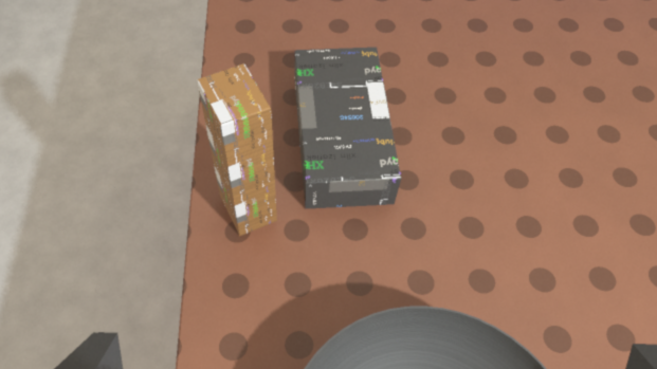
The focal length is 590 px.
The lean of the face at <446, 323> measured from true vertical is 15°.
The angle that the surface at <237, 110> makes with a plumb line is 90°.
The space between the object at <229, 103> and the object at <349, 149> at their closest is 0.030 metres.
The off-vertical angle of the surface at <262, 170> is 0°.
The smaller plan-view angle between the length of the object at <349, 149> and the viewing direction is 9°.
